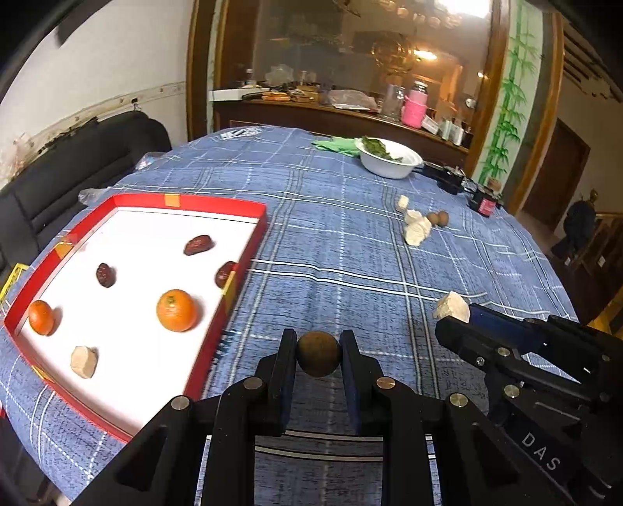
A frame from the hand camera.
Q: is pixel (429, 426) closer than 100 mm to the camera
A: Yep
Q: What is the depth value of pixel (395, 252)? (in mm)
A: About 273 mm
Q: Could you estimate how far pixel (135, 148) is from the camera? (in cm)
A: About 83 cm
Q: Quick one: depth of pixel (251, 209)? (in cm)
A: About 27 cm
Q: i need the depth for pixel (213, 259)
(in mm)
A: About 223 mm
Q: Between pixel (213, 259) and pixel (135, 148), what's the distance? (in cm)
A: About 118 cm
